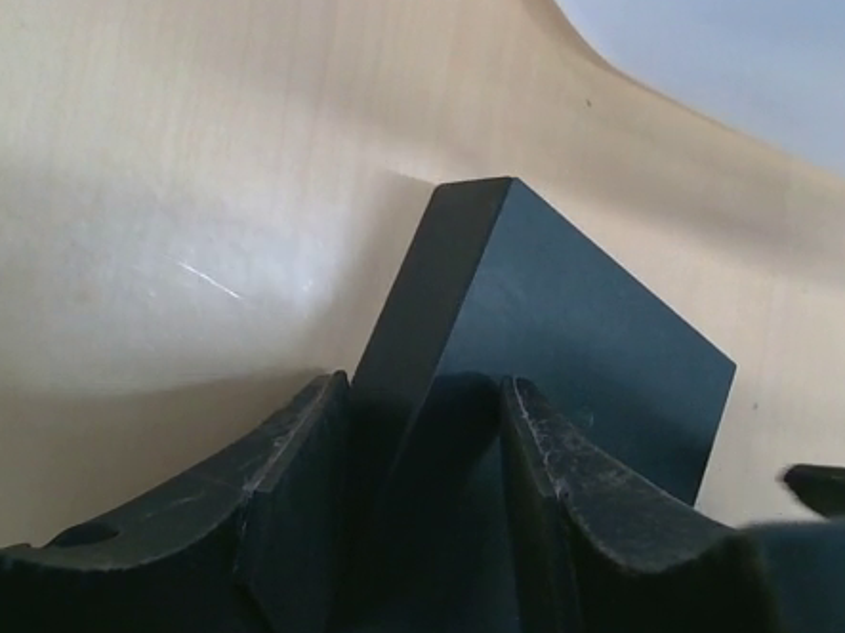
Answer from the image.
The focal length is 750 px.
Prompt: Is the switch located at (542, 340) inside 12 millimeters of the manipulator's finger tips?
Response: no

